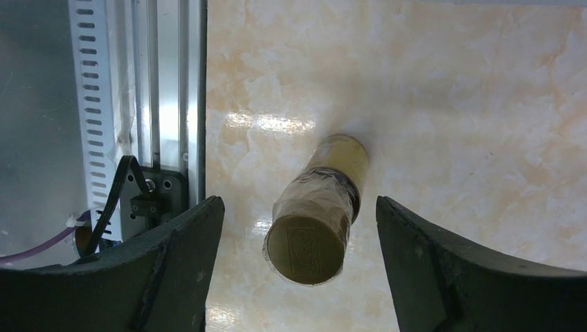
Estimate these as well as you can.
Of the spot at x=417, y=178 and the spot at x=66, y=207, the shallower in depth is the spot at x=417, y=178.
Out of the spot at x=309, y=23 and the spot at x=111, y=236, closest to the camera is the spot at x=309, y=23.
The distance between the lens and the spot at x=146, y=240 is 9.0 cm.
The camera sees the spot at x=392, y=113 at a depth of 23.1 cm.
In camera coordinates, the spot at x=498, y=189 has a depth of 22.7 cm.
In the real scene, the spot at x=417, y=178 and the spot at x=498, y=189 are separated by 5.9 cm, point to point.
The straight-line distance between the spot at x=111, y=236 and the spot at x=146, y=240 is 27.9 cm.
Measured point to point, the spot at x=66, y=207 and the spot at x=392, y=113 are 35.0 cm apart.
